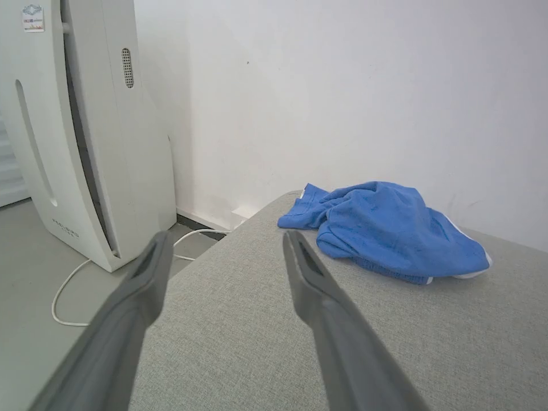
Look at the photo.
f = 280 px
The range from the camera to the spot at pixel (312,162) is 73.2 cm.
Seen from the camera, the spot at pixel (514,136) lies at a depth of 52.9 cm.
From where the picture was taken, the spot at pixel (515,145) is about 53.3 cm away.
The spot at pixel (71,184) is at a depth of 63.6 cm.
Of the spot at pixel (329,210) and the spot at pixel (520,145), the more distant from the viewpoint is the spot at pixel (520,145).
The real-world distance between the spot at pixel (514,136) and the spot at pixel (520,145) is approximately 1.8 cm.
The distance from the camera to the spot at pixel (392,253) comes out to 30.4 cm.
